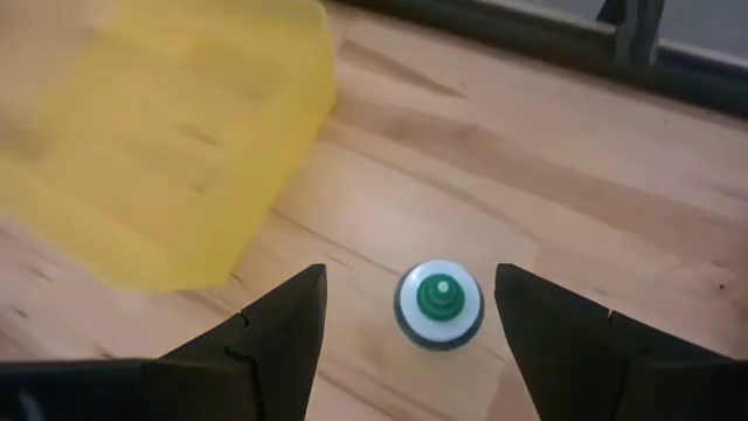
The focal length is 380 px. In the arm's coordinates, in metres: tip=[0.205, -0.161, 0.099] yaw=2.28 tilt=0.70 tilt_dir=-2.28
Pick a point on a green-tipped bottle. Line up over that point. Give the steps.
Green-tipped bottle: at (438, 305)
Where the gripper would land: (418, 307)
Offset right in the picture: about 0.011 m
Offset up in the picture: about 0.001 m
Picture right, in the arm's axes = (cos(yaw), sin(yaw)) = (cos(2.28), sin(2.28)) = (-0.651, 0.759)
Picture up, in the arm's axes = (-sin(yaw), cos(yaw)) = (-0.759, -0.651)
Move = offset right * picture right + offset up * picture up = 0.011 * (-0.651, 0.759) + 0.001 * (-0.759, -0.651) = (-0.008, 0.008) m
New position = tip + move = (0.205, -0.161) + (-0.008, 0.008) = (0.197, -0.153) m
Distance to move = sqrt((-0.008)^2 + 0.008^2) = 0.011 m
Lined up before moving (within 0.02 m)? 0.011 < 0.02, so yes
